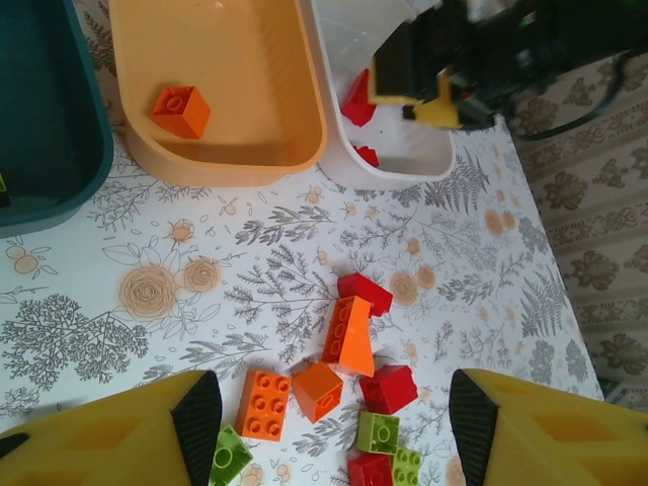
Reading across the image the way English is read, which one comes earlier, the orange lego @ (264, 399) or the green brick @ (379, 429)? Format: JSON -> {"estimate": "the orange lego"}
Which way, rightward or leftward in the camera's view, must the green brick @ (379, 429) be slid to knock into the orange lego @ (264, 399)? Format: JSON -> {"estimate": "leftward"}
